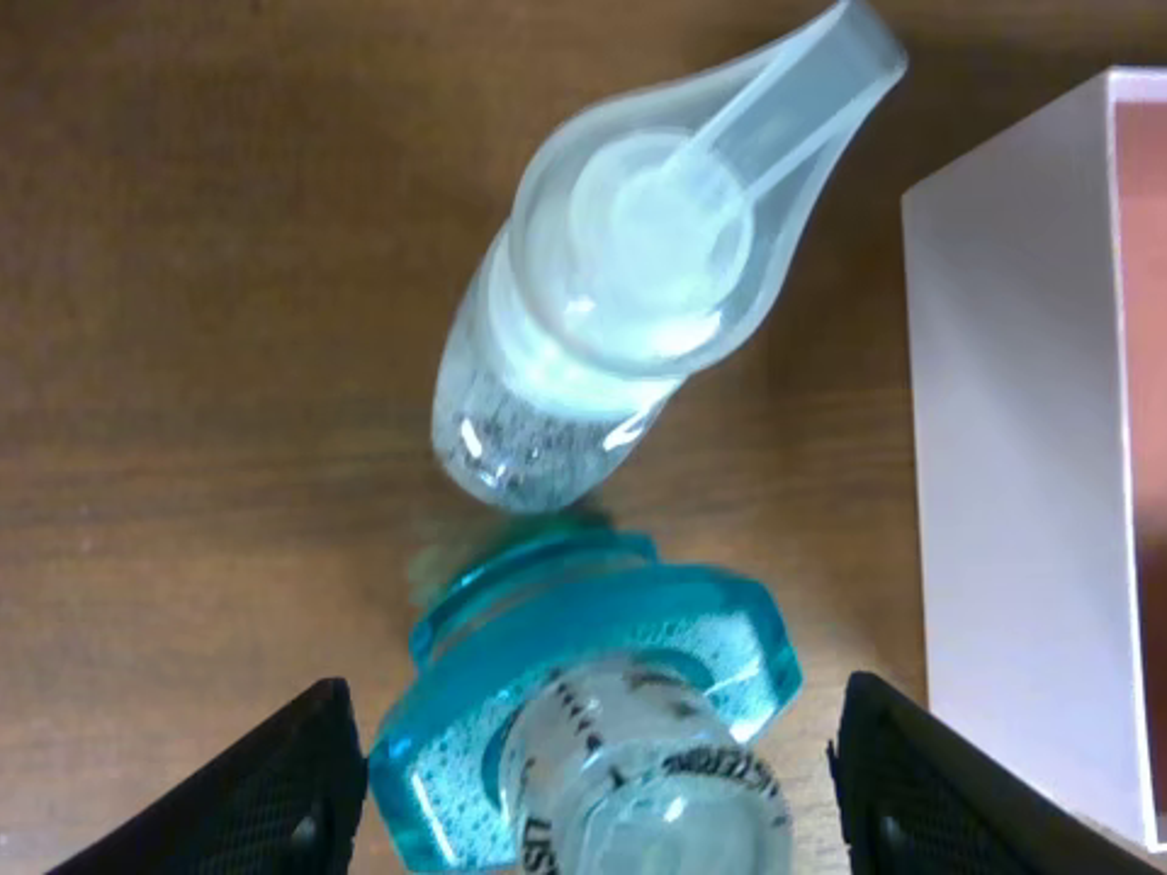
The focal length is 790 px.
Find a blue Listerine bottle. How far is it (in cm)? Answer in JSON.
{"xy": [562, 761], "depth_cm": 9.5}
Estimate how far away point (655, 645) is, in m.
0.126
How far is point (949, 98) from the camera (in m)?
0.286
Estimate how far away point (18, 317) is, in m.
0.236
